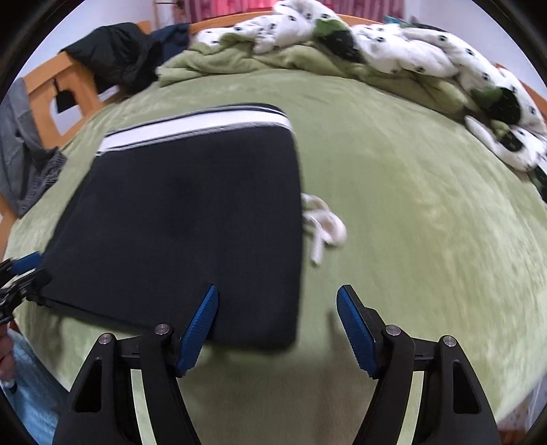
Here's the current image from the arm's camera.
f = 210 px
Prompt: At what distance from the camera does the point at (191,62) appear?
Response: 524 mm

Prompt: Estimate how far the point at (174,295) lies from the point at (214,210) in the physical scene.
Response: 67 mm

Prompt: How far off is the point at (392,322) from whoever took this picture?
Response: 134 mm

